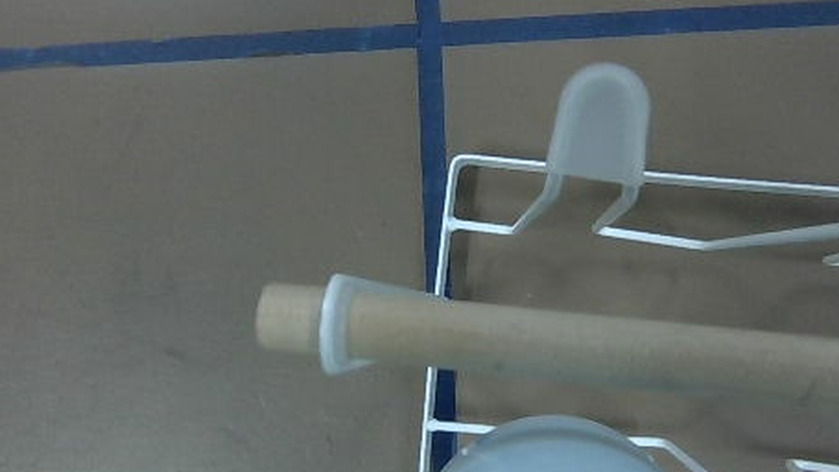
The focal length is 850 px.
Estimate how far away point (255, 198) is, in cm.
34.5
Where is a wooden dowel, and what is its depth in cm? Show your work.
Pixel: (631, 353)
Endpoints: (715, 391), (721, 328)
Span in pixels = √((721 - 715)² + (391 - 328)²) = 63 px
Physical span ≈ 1.2 cm
Depth = focal length · physical span / span in pixels = 850 · 1.2 / 63 = 16.2 cm
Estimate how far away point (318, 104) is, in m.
0.345
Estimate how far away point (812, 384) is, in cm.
16.3
